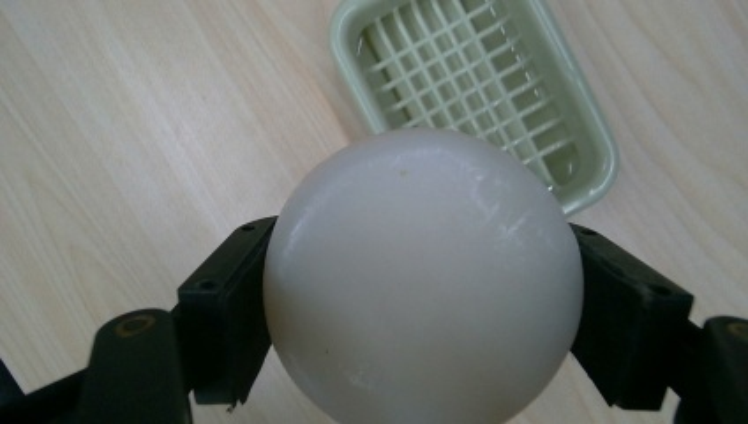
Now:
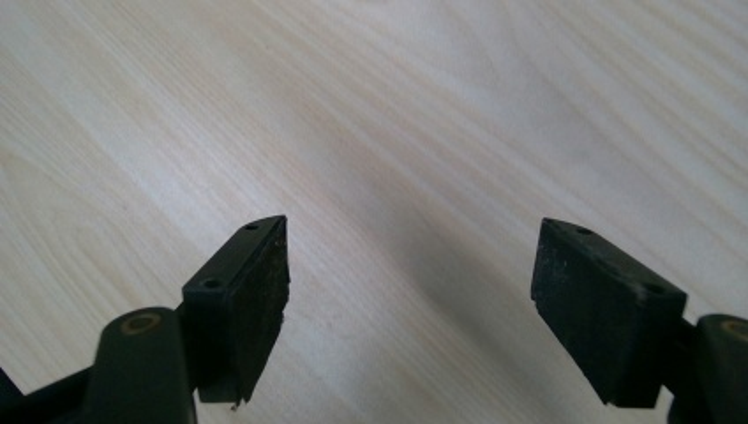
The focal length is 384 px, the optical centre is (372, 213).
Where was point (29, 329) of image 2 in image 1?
out of view
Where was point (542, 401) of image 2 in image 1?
out of view
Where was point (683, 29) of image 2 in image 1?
hidden
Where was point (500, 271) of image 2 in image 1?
out of view
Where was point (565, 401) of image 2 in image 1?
out of view
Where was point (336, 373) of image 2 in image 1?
out of view
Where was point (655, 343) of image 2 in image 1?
on the gripper
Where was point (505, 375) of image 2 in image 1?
out of view
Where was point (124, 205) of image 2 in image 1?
hidden
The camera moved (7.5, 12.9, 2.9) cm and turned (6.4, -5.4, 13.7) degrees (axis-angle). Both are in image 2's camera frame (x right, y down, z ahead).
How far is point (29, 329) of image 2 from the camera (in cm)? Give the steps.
Match in image 1: out of view, so can't triangulate
Estimated depth ≈ 17.0 cm
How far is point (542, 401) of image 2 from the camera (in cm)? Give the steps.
Match in image 1: out of view, so can't triangulate
Estimated depth ≈ 14.2 cm
